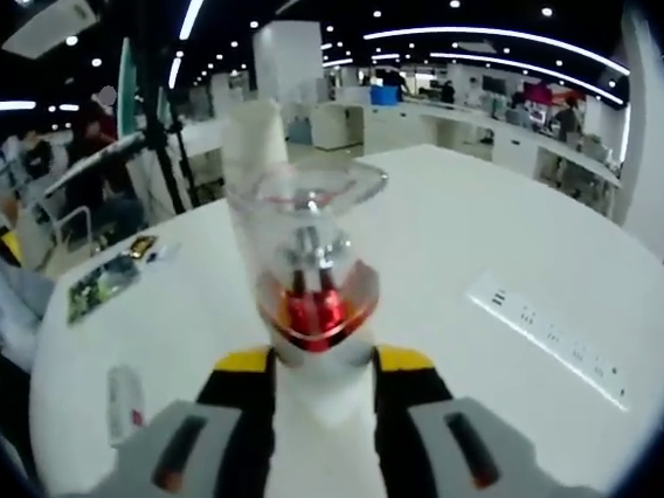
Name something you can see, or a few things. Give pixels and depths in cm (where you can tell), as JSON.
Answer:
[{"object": "pump bottle", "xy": [308, 283], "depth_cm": 7.0}, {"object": "power strip", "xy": [551, 337]}]

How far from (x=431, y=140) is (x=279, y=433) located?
9.236 ft

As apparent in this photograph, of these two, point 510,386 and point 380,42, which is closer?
point 510,386

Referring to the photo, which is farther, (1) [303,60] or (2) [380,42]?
(2) [380,42]

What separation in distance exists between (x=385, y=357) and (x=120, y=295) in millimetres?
354

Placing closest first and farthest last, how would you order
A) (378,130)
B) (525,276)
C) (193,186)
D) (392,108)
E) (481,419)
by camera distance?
(481,419), (525,276), (193,186), (392,108), (378,130)

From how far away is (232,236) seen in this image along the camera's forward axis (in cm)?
35.0

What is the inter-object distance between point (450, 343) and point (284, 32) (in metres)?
4.948

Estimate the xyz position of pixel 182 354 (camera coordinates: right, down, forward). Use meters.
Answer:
(-0.142, 0.104, 0.188)

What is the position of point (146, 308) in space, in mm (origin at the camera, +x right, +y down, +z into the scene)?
(-227, 76, 232)

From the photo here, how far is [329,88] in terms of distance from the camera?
11.034ft

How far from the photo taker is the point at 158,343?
0.195 meters

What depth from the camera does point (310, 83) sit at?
324.3cm

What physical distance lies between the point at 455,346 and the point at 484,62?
20.978 ft

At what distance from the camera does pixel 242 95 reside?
435.6 centimetres

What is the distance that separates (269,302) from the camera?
0.074 m

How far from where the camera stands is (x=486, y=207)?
389mm

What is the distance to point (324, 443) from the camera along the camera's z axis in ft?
0.433
